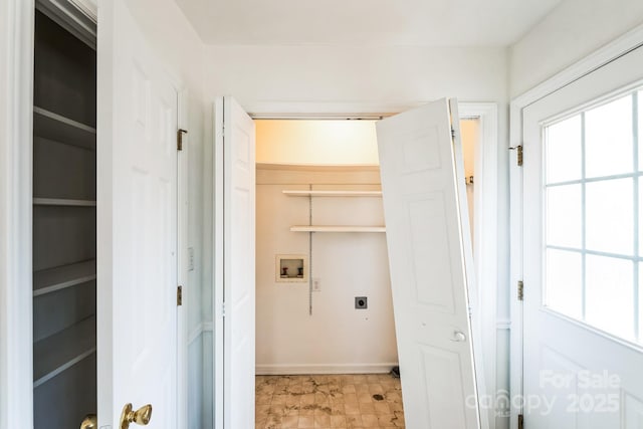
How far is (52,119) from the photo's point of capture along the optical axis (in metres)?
0.95

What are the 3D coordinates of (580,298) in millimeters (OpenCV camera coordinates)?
(1144, 373, 1303)

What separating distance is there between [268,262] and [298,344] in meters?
0.83

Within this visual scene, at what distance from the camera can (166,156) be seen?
3.97ft

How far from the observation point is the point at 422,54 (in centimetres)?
173

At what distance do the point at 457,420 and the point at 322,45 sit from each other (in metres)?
2.12

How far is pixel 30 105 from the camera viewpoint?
69cm

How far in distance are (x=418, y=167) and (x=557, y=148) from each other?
2.16ft

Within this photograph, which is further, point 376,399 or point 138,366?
point 376,399

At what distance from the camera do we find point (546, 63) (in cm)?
146

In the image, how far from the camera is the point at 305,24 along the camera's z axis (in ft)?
5.03

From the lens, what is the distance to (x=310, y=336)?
281 cm

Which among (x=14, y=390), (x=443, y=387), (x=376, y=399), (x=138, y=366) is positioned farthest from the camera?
(x=376, y=399)

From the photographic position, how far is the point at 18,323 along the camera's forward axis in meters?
0.67

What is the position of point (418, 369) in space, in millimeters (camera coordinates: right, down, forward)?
(519, 828, 1577)

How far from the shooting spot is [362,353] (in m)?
2.81

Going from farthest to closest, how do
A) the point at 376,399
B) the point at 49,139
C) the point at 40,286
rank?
the point at 376,399
the point at 49,139
the point at 40,286

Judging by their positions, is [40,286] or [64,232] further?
[64,232]

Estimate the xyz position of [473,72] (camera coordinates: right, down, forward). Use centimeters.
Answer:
(89, -83, 173)

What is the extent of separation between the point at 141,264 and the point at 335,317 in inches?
85.2

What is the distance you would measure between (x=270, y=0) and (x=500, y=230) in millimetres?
1717

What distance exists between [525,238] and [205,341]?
1.89 m

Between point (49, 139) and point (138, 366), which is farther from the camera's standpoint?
point (49, 139)
